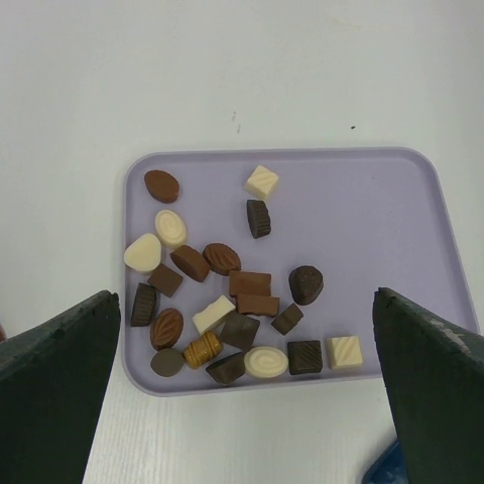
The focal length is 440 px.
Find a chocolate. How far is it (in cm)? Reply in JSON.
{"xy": [305, 277], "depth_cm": 37.8}
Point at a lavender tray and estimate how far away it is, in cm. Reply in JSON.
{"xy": [361, 226], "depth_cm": 41.7}
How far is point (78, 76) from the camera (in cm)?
45.1
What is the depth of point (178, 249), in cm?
37.4
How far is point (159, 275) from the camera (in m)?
0.365
